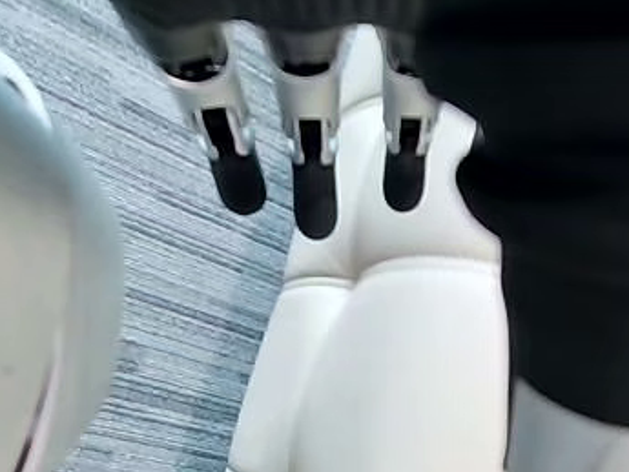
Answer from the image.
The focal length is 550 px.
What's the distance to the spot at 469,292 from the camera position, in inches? 14
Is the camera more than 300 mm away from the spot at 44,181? No.
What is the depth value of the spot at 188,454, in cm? 61
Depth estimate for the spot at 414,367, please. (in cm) 34
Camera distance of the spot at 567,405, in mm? 60
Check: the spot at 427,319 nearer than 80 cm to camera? Yes.
